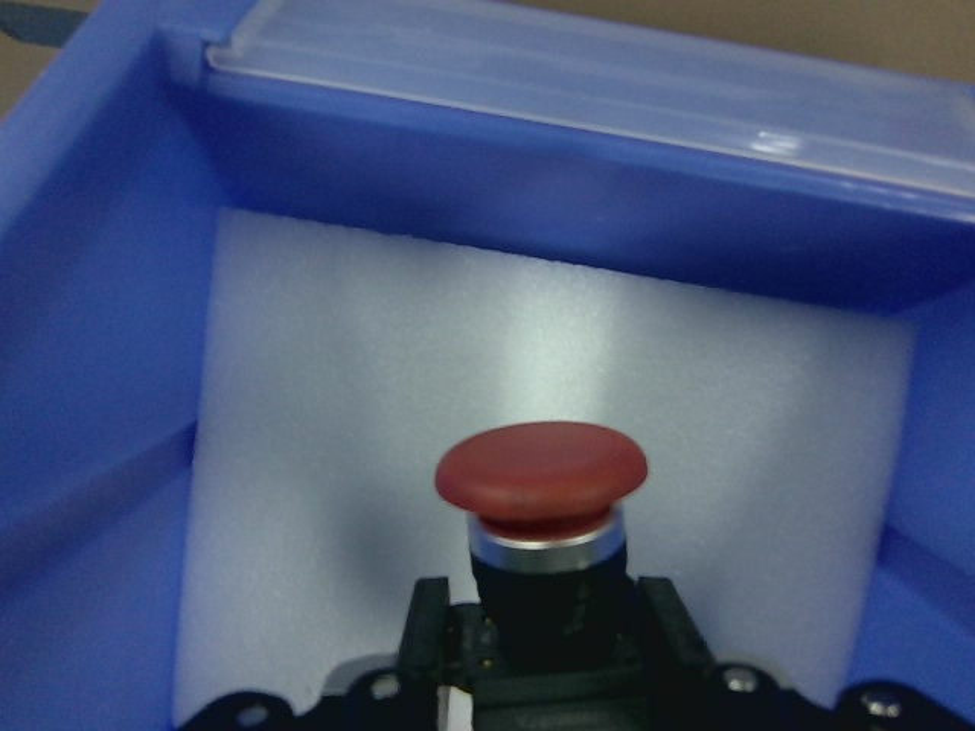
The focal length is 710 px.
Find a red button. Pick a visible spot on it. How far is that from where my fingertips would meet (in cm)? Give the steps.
Where the fingertips would meet: pixel (542, 620), depth: about 16.0 cm
Red button: pixel (537, 480), depth: about 12.8 cm
Ahead = object depth - fingertip depth = 12.8 - 16.0 = -3.2 cm
Right of the fingertips: about -0.3 cm
Down from the fingertips: about -3.7 cm
Distance = sqrt(ahead^2 + right^2 + down^2) = sqrt((-3.2)^2 + (-0.3)^2 + (-3.7)^2) = 4.9 cm
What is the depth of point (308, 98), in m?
0.13
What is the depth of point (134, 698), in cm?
16.0
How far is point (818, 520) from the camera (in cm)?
18.2
